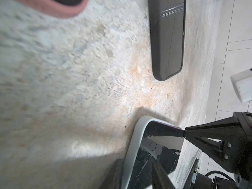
[request] Relative to the hand, does the dark-cased phone at pixel x=168, y=40 fall on the left or right?
a) right b) left
[reply] a) right
[request] How far sideways, vertically and forward or back is the pale grey phone case at pixel x=135, y=146 from the tool tip, in inches?
[reply] left by 0.0 inches, up by 0.4 inches, forward by 0.4 inches
[request] In the camera's picture, would you move the gripper up or down to point at the dark-cased phone at pixel x=168, y=40?
a) up b) down
[reply] a) up
